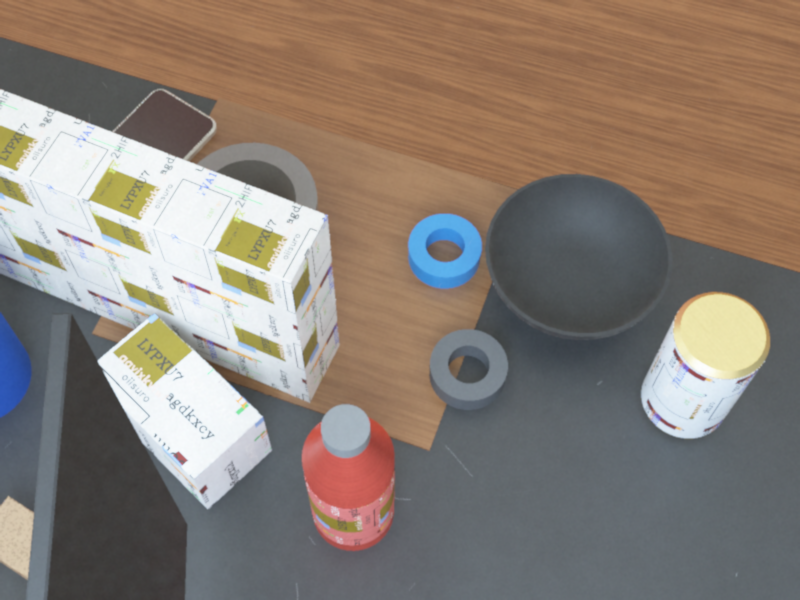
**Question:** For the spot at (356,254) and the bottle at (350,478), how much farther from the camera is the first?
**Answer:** about 22.9 cm

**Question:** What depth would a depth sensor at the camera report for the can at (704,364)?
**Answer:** about 77.9 cm

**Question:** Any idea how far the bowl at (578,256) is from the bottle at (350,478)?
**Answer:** about 32.2 cm

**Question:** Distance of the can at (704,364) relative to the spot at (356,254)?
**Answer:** about 30.8 cm

